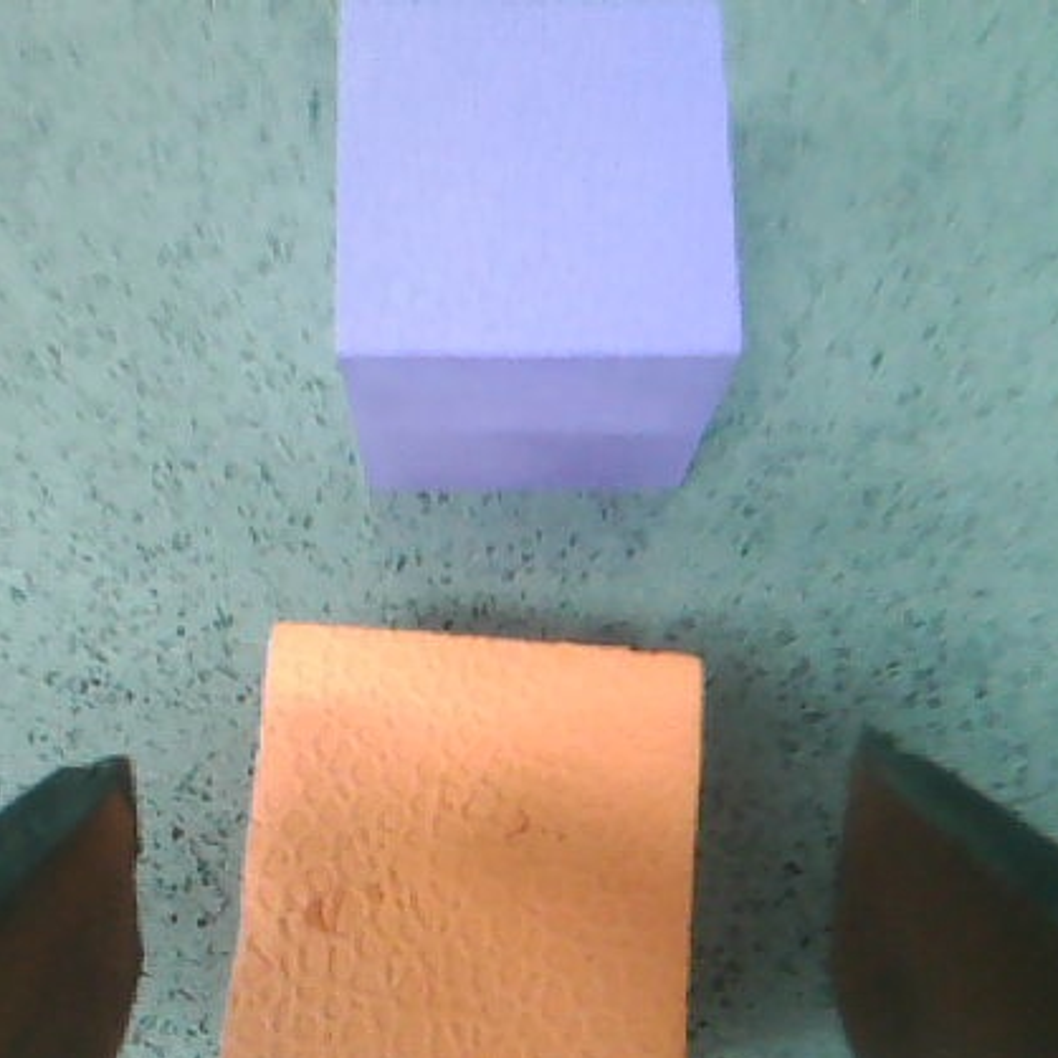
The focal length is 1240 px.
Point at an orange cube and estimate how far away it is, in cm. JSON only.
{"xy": [469, 871], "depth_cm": 16.0}
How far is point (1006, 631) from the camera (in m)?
0.233
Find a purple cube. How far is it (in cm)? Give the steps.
Pixel: (532, 239)
Edges: (337, 245), (735, 245)
Size in pixels = 735 − 337 = 398 px
Actual size ≈ 6.0 cm
Depth = focal length × actual size / size in pixels = 1240 × 6.0 / 398 = 18.7 cm
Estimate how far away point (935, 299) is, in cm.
25.3
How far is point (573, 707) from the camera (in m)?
0.166
